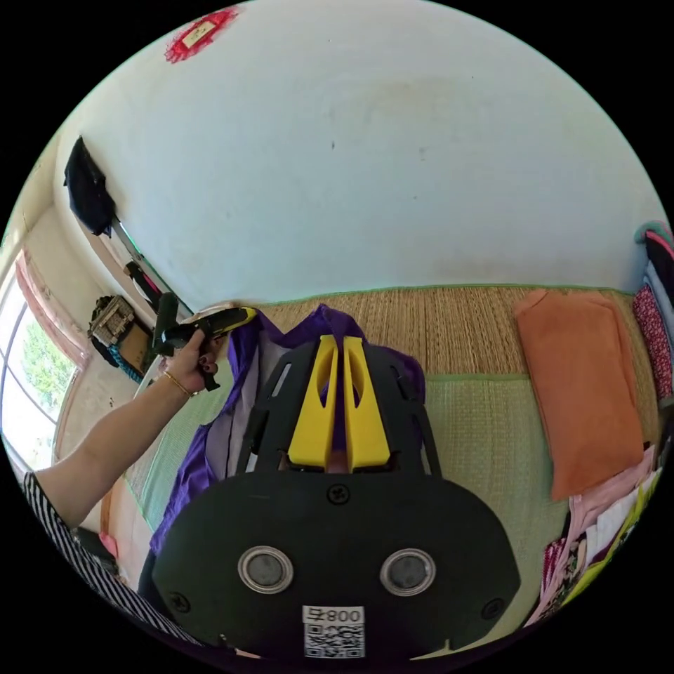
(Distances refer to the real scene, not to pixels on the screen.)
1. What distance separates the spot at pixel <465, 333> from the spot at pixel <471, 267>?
19.4 centimeters
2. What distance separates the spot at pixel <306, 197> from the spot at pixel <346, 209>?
10.9 centimeters
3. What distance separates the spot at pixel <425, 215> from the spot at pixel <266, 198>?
41.8 centimeters
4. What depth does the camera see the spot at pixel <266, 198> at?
43.7 centimeters
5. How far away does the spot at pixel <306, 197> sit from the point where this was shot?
42.1 centimeters
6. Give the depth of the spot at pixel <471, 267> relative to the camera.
44.2 centimeters
